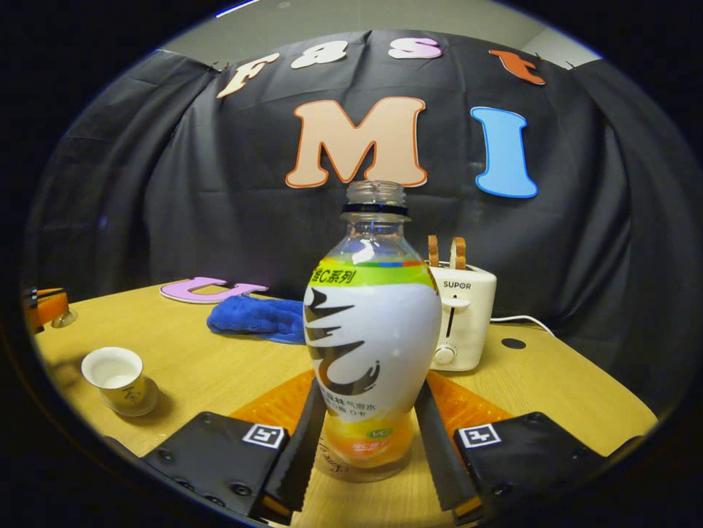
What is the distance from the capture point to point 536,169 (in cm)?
46.1

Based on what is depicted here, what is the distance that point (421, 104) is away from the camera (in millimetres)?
508

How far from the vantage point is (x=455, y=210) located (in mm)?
554

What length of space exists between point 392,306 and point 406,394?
0.054 m

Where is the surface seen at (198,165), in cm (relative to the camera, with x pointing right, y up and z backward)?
(-64.7, 46.4, -74.9)

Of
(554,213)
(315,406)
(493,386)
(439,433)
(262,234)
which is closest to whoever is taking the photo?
(439,433)

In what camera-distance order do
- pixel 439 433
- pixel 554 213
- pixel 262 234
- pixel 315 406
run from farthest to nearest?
pixel 262 234 → pixel 554 213 → pixel 315 406 → pixel 439 433

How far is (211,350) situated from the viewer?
0.312 m

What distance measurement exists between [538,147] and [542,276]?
17.32 inches

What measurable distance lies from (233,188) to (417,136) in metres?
0.629

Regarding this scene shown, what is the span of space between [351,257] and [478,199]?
22.65 inches

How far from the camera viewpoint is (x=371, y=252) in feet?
0.323

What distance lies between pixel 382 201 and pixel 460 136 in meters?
0.613

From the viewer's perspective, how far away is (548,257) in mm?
481

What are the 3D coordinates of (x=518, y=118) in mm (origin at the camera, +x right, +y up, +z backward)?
(486, 511, -441)

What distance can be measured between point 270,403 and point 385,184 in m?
0.132

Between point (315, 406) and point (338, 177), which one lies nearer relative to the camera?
point (315, 406)

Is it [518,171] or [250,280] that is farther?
[250,280]

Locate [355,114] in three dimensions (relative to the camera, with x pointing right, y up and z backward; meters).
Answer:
(0.000, 0.490, -0.555)

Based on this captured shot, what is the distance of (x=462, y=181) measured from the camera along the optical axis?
534 millimetres

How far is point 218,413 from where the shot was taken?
16.9 centimetres

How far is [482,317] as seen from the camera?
0.306m

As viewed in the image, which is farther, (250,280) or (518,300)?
(250,280)
